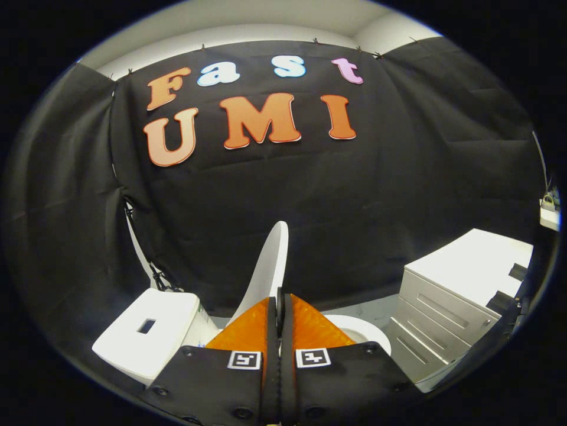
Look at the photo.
Q: Need depth of the point at (342, 244) from the camera.
A: 1.162 m
Q: distance camera the point at (374, 118)
A: 0.951 m
Q: Guess how far the point at (143, 136) is from the lens.
A: 0.874 m
